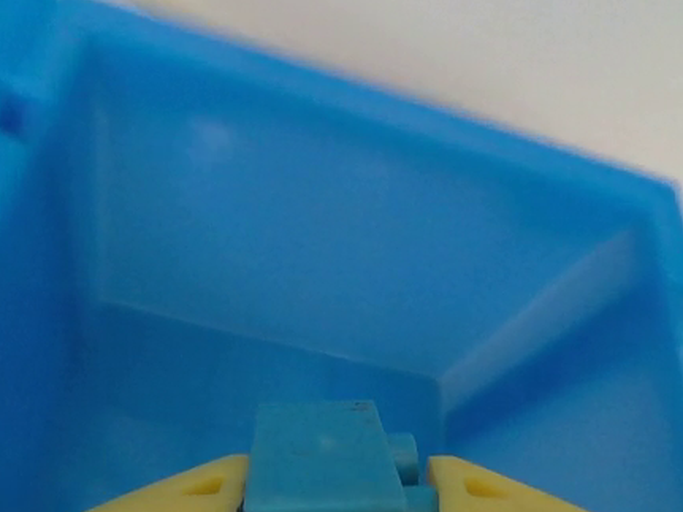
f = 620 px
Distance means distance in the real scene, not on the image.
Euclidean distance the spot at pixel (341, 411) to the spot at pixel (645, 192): 10.2 cm
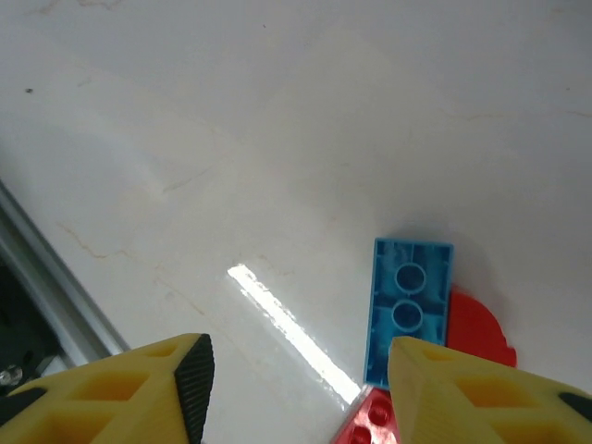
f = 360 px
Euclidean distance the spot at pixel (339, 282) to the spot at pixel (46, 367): 21.6 cm
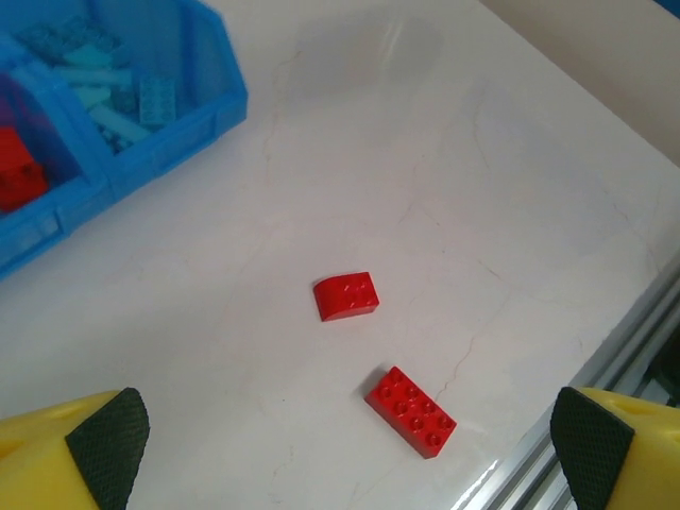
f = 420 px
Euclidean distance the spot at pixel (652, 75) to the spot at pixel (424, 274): 55.8 cm
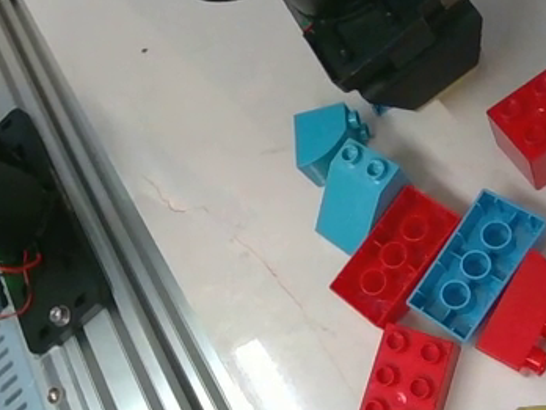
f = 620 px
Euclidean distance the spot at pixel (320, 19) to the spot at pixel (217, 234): 15.4 cm
